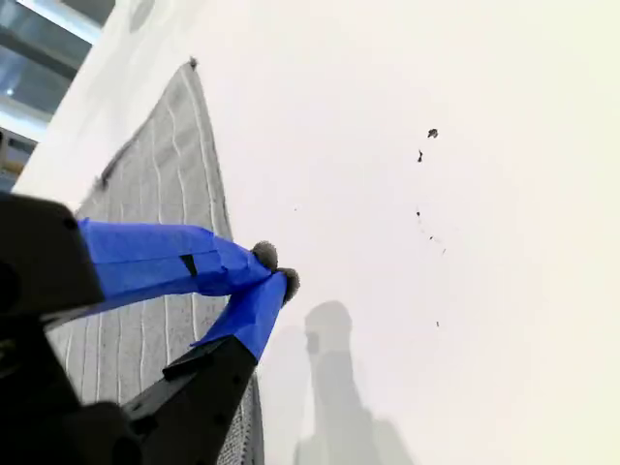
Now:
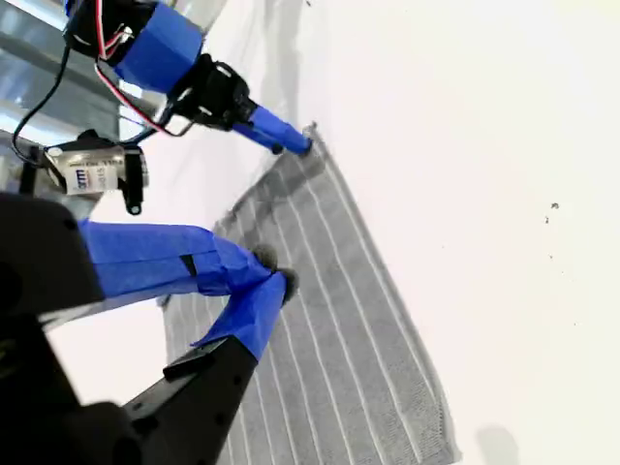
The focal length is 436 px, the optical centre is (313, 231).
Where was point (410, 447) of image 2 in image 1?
out of view
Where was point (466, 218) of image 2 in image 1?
[323, 164]
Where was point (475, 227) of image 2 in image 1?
[331, 175]
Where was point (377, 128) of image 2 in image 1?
[252, 59]
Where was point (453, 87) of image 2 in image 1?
out of view
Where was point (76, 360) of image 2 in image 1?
out of view
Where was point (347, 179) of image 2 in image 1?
[212, 127]
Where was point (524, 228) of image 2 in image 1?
[390, 171]
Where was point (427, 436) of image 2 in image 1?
out of view
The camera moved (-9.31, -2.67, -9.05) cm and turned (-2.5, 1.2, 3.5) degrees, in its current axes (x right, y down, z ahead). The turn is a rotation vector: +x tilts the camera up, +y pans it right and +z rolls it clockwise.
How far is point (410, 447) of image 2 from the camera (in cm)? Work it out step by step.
Same point in image 1: out of view, so can't triangulate
Depth ≈ 25.0 cm
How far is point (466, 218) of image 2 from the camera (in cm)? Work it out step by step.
Same point in image 1: (323, 164)
Lens distortion: small
With the camera's turn undone = (323, 164) rotated by (2.5, -1.2, -3.5) degrees = (309, 144)
Parallax in x = 309 - 466 = -157 px
Pixels from centre = 309 - 313 = -4 px
Depth = (focal length × move right - pixels from centre × move ahead) / parallax = (436 × (-9.31) - (-4) × (-9.05)) / (-157) = (-4059.16 - 36.2) / (-157) = -4095.36 / (-157) = 26.1 cm
